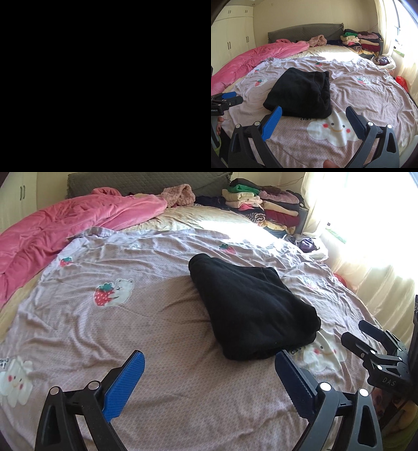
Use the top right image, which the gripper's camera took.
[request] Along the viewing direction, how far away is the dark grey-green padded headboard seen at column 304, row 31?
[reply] 1757 mm or so.
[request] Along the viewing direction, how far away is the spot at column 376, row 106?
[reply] 205 mm or so.
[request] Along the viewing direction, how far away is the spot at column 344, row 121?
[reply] 186 mm or so.
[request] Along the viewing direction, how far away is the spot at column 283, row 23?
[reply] 1749 mm or so.
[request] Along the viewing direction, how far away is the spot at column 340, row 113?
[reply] 201 mm or so.
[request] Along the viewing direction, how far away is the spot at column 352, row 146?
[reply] 128 mm or so.
